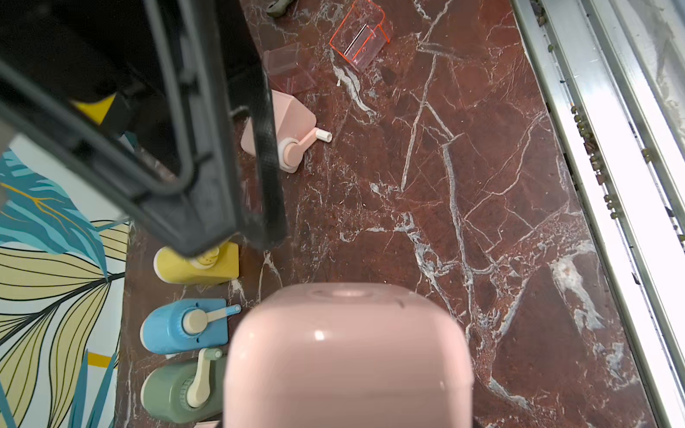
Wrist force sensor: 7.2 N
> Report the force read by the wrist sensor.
7.2 N
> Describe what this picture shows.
A close-up view from a gripper over a reddish-brown marbled surface, with several colourful gadgets with small cranks, a leaf-patterned fabric on the left and a metal track on the right.
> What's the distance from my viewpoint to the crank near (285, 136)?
~14.1 inches
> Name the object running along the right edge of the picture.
A silvery metal track or frame
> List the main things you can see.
Pencil-sharpener-like gadgets with cranks, clear plastic pieces, leaf-patterned fabric, metal track, marbled surface
